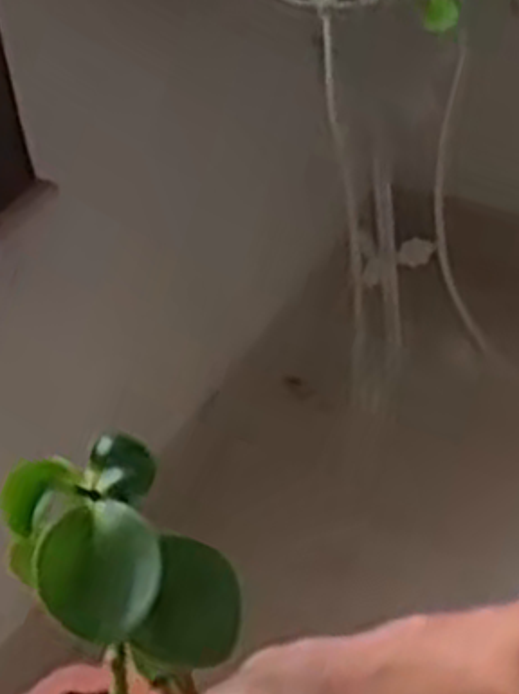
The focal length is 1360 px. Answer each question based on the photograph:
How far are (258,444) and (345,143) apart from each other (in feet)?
1.55

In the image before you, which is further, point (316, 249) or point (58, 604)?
point (316, 249)

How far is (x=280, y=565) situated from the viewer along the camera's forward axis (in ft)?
6.27

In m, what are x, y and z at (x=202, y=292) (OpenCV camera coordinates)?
(-0.070, -0.067, 1.679)

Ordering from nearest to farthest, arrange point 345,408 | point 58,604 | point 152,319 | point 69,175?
point 58,604, point 69,175, point 152,319, point 345,408

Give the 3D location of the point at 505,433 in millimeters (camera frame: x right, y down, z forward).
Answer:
(345, 121, 1900)

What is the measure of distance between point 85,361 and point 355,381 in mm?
374

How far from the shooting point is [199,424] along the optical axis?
5.906ft

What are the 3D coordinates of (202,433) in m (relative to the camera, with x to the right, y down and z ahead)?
(-0.075, 0.114, 1.809)

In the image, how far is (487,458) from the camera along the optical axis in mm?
1913

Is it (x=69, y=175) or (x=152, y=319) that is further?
(x=152, y=319)

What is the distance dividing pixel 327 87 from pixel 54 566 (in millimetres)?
1095

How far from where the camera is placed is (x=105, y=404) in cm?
172.5

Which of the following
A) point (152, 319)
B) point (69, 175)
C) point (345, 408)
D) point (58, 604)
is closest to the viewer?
point (58, 604)

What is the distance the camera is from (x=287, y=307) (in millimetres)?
1726

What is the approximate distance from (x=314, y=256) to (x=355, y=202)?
0.305 ft

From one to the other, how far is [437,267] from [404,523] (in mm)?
394

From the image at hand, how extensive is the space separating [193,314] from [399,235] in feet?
0.91

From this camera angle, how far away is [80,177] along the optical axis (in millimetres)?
1505

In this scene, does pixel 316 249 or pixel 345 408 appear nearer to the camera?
pixel 316 249

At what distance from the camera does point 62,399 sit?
1707mm

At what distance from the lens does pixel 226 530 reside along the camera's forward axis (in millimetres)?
1874

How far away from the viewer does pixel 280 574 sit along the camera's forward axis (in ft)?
6.27
